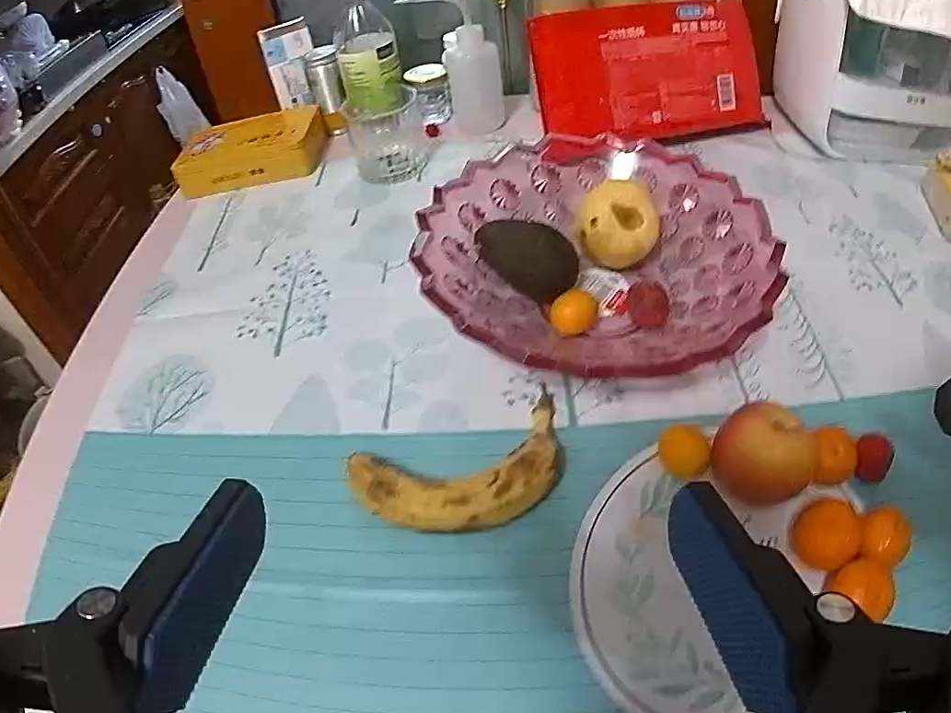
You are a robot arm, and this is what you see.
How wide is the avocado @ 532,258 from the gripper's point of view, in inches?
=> 3.0in.
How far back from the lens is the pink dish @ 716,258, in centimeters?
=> 41.3cm.
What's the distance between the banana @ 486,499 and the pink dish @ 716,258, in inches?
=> 10.4in.
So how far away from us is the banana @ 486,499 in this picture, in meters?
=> 0.309m.
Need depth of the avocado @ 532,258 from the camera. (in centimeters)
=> 40.9cm.
